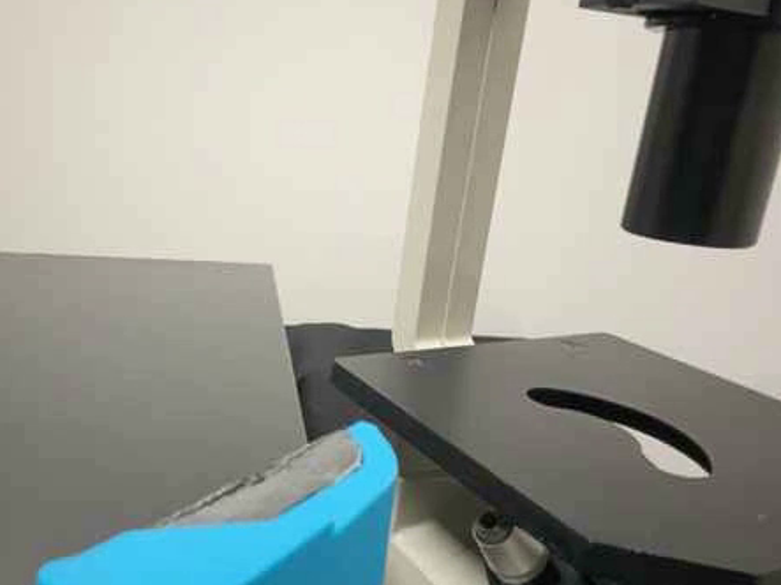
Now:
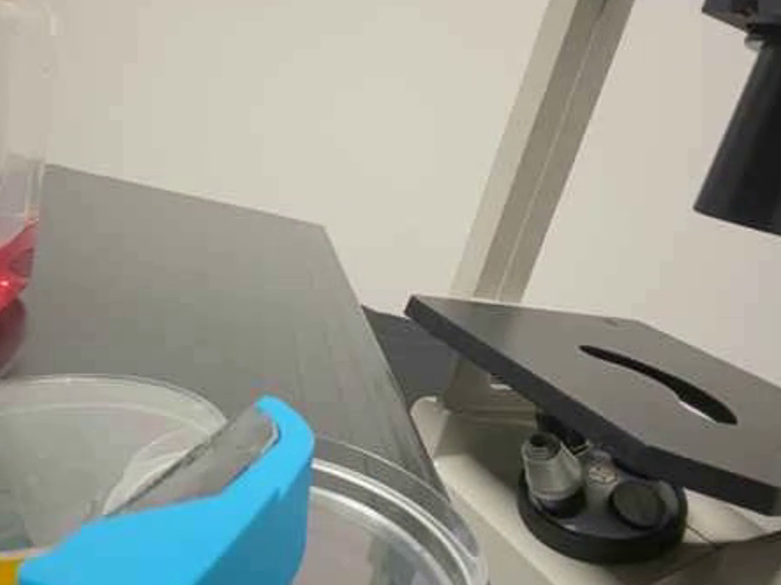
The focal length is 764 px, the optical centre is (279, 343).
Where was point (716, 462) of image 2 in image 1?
[679, 551]
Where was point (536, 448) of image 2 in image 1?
[488, 529]
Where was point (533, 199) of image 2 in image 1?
[461, 224]
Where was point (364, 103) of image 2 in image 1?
[309, 117]
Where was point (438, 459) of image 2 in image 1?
[398, 532]
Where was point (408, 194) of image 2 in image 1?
[372, 202]
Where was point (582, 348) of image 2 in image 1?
[531, 393]
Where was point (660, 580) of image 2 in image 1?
out of view
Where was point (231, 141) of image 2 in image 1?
[180, 179]
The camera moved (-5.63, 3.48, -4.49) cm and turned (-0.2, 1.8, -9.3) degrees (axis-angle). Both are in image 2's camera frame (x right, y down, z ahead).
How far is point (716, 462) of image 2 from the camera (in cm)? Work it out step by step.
Same point in image 1: (679, 551)
Lens distortion: small
Without the rotation = (679, 551) rotated by (0.2, -1.8, 9.3) degrees = (611, 604)
Parallax in y = 604 − 462 = 142 px
Pixels from centre = 604 − 343 = 261 px
Depth = (focal length × move down − pixels from centre × move ahead) / parallax = (764 × 3.48 − 261 × (-4.49)) / 142 = (2658.72 − (-1171.89)) / 142 = 3830.61 / 142 = 27.0 cm
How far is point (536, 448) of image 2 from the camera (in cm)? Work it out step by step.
Same point in image 1: (488, 529)
Lens distortion: small
Without the rotation = (488, 529) rotated by (0.2, -1.8, 9.3) degrees = (430, 554)
Parallax in x = 430 − 536 = -106 px
Pixels from centre = 430 − 279 = 151 px
Depth = (focal length × move right − pixels from centre × move ahead) / parallax = (764 × (-5.63) − 151 × (-4.49)) / (-106) = (-4301.32 − (-677.99)) / (-106) = -3623.33 / (-106) = 34.2 cm
